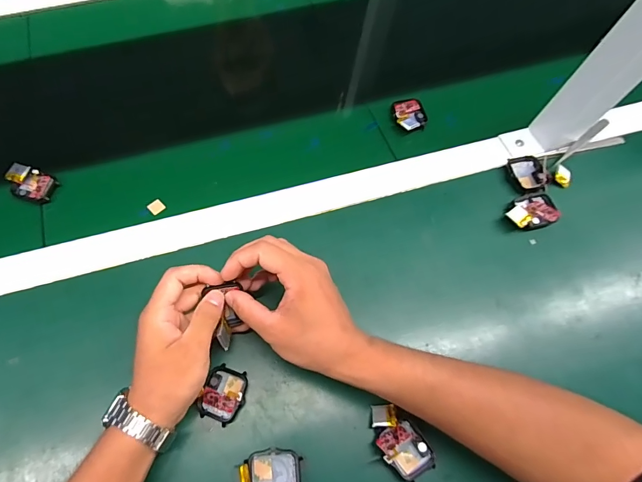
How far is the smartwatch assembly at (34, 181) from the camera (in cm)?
44.3
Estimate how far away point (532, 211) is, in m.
0.421
